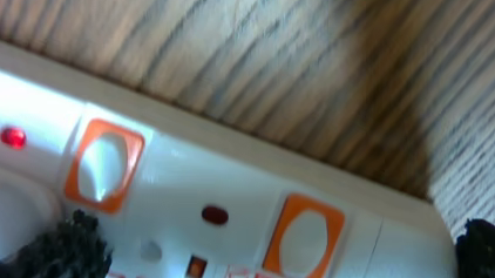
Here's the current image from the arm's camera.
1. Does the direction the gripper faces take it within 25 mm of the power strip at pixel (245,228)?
yes
